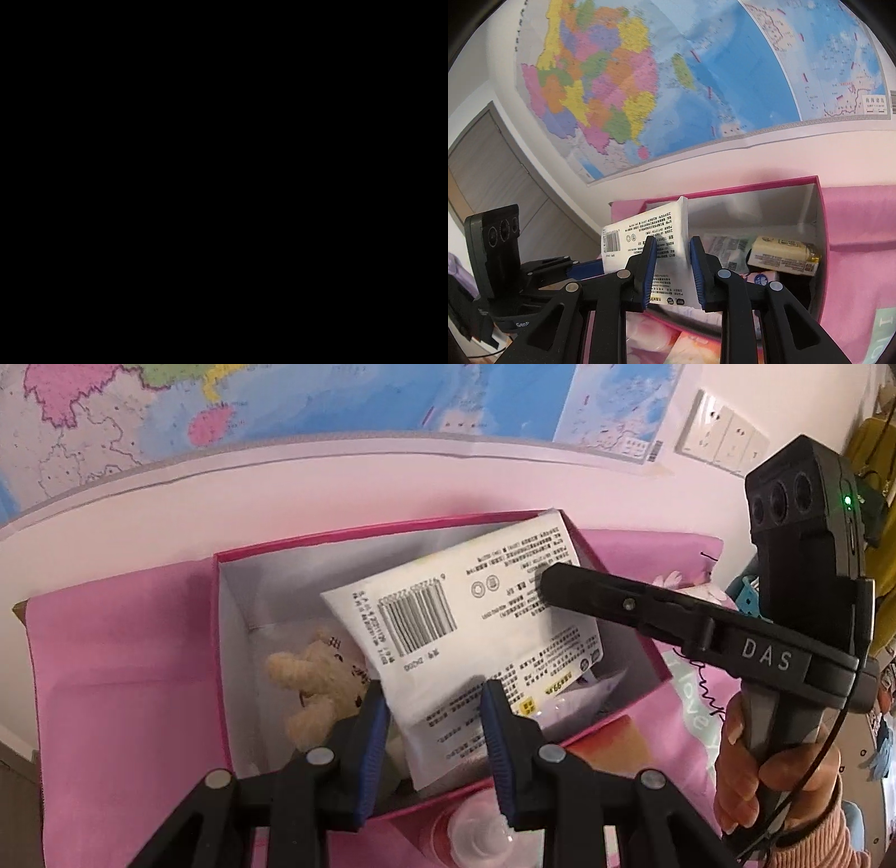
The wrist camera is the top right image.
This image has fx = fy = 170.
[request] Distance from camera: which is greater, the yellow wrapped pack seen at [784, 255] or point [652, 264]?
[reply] The yellow wrapped pack seen at [784, 255].
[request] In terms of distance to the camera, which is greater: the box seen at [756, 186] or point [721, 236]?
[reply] Point [721, 236].
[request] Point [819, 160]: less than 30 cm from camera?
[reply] Yes.
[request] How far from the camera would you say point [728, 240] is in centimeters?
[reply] Roughly 25.0 cm.
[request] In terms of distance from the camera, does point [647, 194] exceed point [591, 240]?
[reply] No.
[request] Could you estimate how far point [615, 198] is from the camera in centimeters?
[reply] Roughly 61.0 cm.
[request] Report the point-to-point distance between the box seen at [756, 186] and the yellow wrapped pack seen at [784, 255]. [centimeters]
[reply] Roughly 8.9 cm.
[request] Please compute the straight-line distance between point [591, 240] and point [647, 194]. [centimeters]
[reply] Roughly 118.3 cm.
